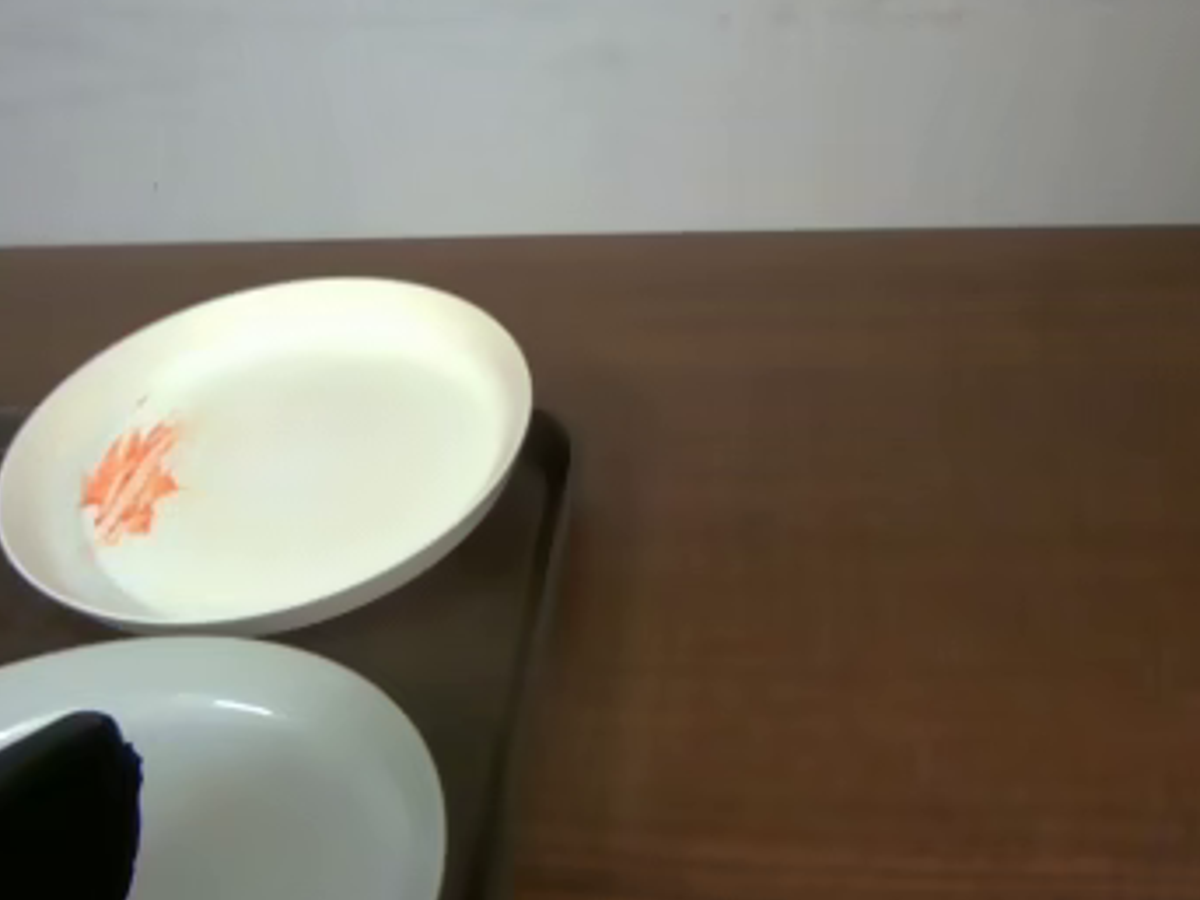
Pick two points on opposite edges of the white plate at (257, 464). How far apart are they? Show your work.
Physical size ≈ 18.5 cm
Edge pixels: (6, 547), (527, 373)
Size in pixels = √((527 − 6)² + (547 − 373)²) = 549 px
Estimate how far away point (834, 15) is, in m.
0.567
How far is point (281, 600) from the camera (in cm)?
36.9
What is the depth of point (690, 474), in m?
0.428
